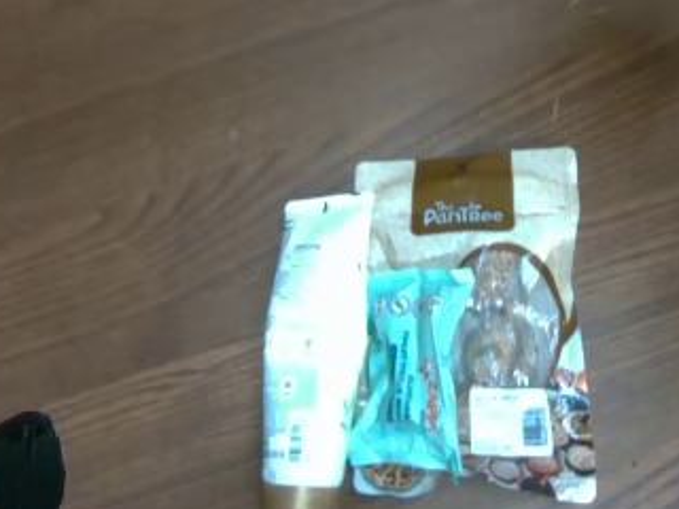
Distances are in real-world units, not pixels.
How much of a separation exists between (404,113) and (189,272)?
195 millimetres

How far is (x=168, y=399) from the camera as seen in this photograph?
490 mm

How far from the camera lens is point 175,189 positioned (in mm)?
523

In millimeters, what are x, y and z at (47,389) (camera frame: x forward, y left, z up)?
(502, 198, -91)

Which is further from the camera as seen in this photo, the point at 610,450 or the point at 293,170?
the point at 293,170

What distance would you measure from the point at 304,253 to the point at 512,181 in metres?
0.150

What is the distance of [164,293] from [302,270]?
0.108 m

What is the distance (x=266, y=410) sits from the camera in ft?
1.472

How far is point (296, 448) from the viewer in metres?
0.431

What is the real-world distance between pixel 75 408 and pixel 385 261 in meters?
0.233

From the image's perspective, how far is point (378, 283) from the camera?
461 mm

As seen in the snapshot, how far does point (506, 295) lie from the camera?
43.8 centimetres

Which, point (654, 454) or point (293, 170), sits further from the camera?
point (293, 170)

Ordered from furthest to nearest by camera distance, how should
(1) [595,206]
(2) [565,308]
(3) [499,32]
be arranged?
(3) [499,32] > (1) [595,206] > (2) [565,308]

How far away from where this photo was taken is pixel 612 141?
49.2 centimetres

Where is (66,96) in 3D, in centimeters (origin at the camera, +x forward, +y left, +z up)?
(55.1, 20.9, 12.3)

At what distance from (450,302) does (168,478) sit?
0.723 feet

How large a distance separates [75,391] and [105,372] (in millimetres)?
23

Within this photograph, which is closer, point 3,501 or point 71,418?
point 3,501

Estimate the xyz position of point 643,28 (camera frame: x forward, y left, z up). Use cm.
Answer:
(50.9, -24.0, 17.8)

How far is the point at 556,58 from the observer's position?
51.2 centimetres

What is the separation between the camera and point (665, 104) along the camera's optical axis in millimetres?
494

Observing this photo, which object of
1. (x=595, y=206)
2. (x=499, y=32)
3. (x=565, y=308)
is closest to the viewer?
(x=565, y=308)
